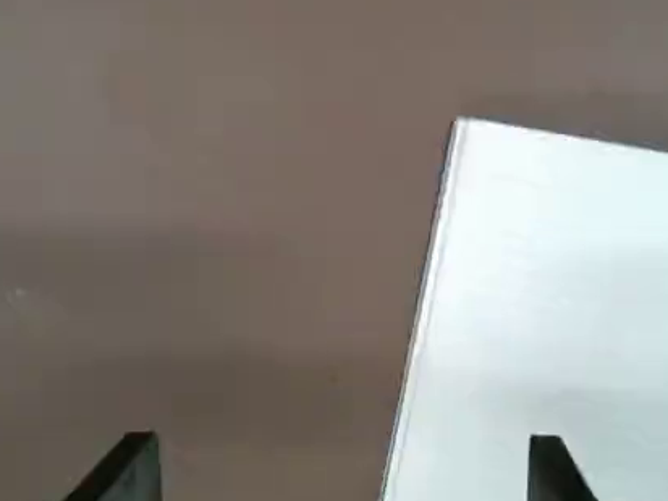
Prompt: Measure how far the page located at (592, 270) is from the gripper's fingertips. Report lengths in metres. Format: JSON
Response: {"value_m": 0.172}

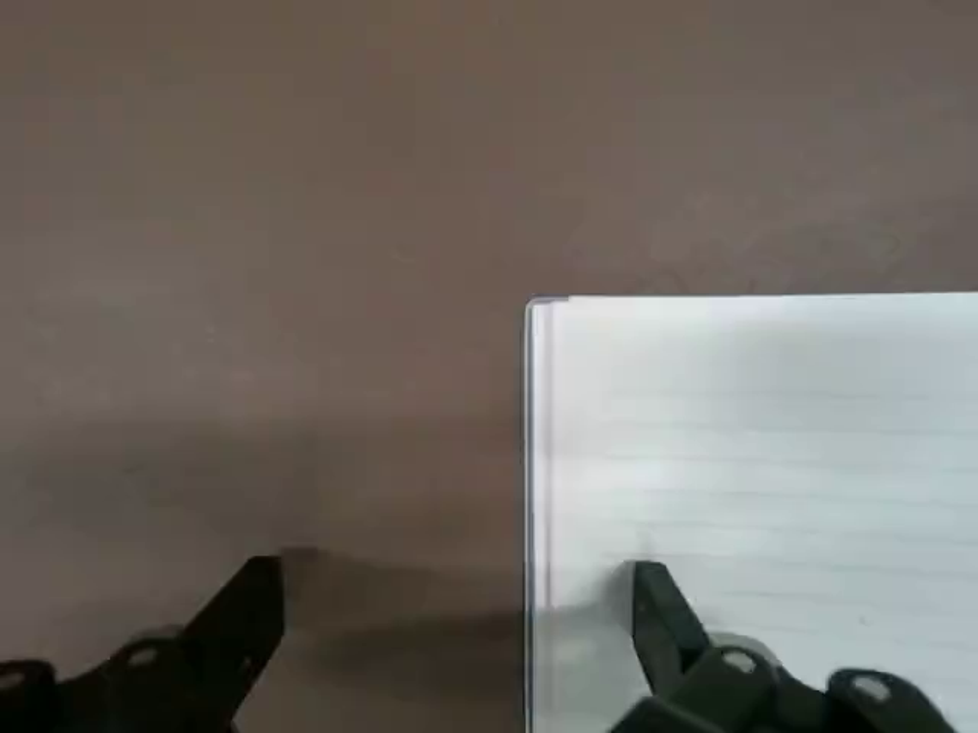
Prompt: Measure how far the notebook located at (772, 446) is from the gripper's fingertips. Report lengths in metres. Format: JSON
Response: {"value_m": 0.085}

